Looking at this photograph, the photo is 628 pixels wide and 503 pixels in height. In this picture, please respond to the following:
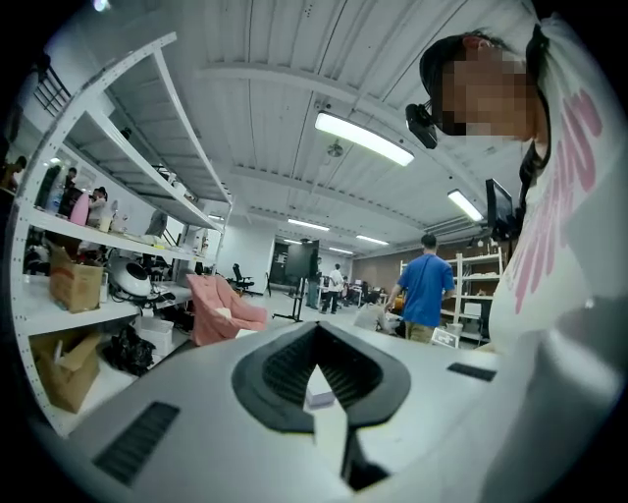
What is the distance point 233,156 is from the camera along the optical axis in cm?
225.8

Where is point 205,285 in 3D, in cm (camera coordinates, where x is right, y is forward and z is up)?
(-106.3, 121.4, -34.1)

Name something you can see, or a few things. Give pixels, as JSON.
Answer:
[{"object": "pink chair", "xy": [220, 309]}]

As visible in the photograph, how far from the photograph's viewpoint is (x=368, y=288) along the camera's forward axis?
210.12 inches

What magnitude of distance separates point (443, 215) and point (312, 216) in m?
3.655

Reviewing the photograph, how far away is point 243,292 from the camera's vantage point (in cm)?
495.1

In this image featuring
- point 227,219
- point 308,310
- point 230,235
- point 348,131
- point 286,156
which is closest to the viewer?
point 348,131

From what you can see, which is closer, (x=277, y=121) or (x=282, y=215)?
(x=277, y=121)

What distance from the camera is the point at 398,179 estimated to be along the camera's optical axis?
225.5cm

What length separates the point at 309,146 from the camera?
1.971 meters

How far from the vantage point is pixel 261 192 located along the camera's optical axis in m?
3.473

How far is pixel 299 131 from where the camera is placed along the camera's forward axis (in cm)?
169.8

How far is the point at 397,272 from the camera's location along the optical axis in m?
4.638

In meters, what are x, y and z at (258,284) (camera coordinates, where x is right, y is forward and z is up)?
(-2.063, 5.085, -1.246)

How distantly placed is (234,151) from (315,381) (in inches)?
123.21

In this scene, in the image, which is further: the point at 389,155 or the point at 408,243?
the point at 408,243

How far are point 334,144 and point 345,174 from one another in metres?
1.045

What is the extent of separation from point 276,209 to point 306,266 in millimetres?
2525
